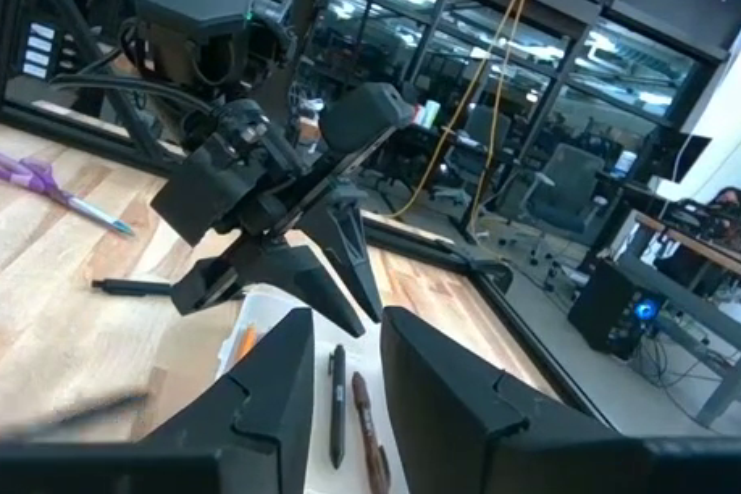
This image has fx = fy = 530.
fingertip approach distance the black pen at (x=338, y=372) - 27.4 centimeters
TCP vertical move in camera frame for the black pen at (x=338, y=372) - Down
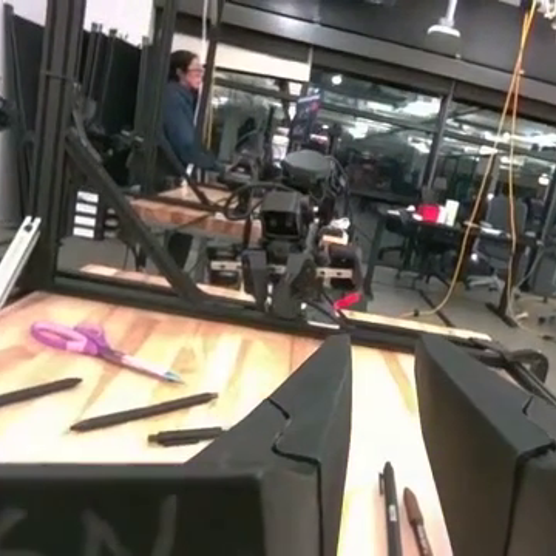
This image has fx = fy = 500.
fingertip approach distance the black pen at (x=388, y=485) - 24.7 centimeters
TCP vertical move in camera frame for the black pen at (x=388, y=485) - Down
